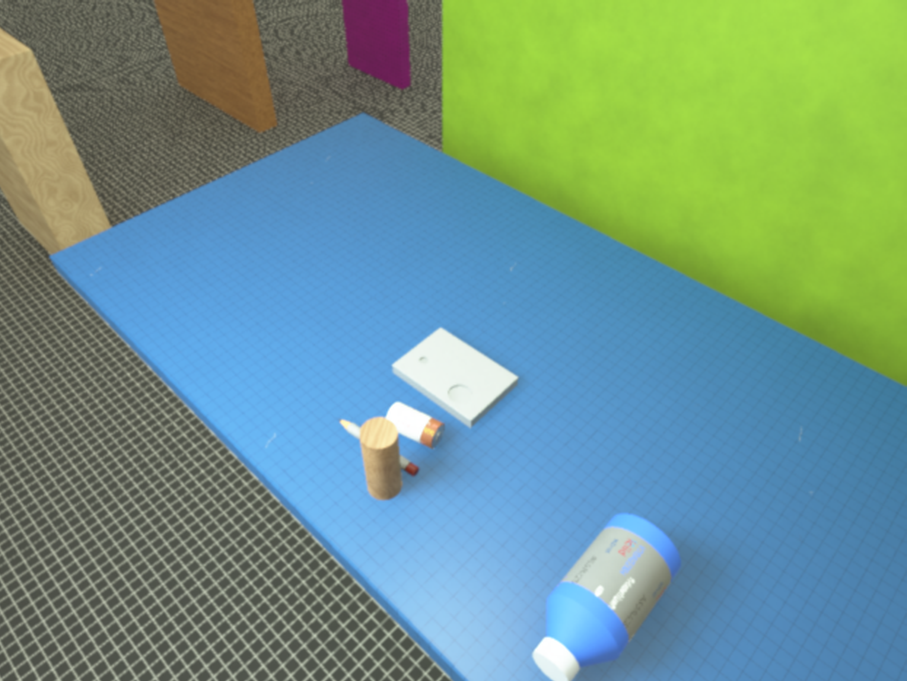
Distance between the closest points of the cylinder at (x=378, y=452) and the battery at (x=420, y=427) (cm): 3.4
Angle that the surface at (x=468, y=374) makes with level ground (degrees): 0
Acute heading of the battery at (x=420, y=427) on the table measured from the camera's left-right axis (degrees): 29
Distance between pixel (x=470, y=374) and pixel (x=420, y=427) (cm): 9.0
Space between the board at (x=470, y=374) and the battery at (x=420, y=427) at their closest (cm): 2.2
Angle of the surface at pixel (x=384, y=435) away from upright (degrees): 90
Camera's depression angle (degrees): 46
